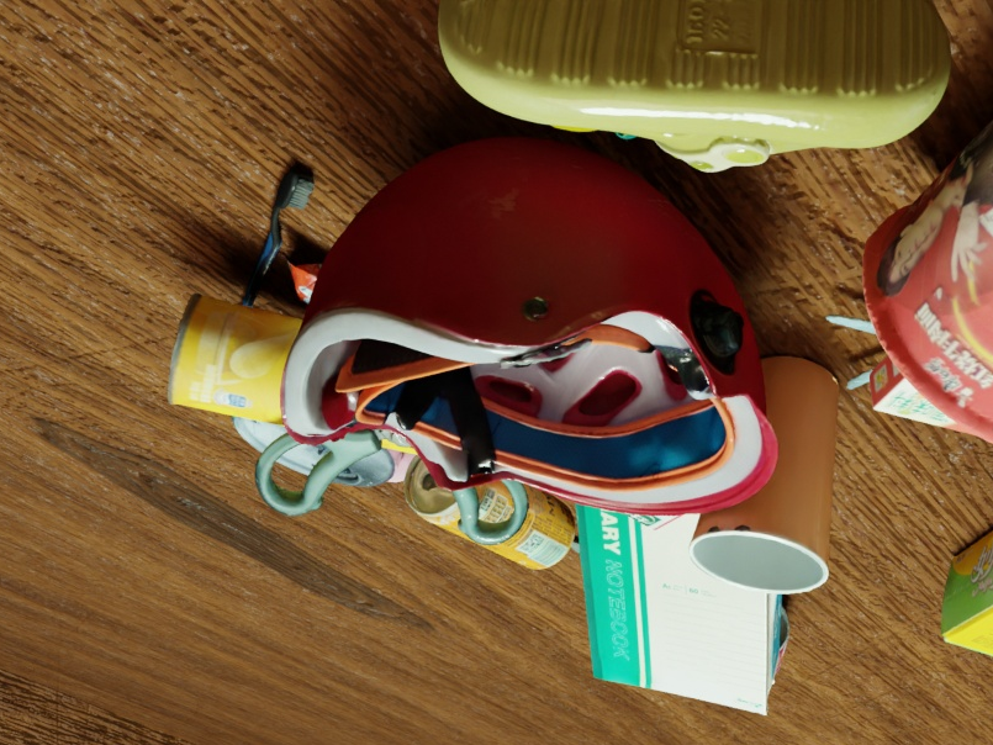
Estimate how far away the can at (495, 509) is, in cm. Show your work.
Endpoints: (406, 474), (571, 547)
Physical size ≈ 13.0 cm
Apparent size = √((571 − 406)² + (547 − 474)²) = 180 px
Focal length ≈ 1130 px
Distance = focal length × physical size / apparent size = 1130 × 13.0 / 180 = 81.6 cm
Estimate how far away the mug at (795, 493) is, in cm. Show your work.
Endpoints: (772, 356), (758, 591)
Physical size ≈ 13.6 cm
Apparent size = √((772 − 758)² + (591 − 356)²) = 235 px
Distance = focal length × physical size / apparent size = 1130 × 13.6 / 235 = 65.4 cm
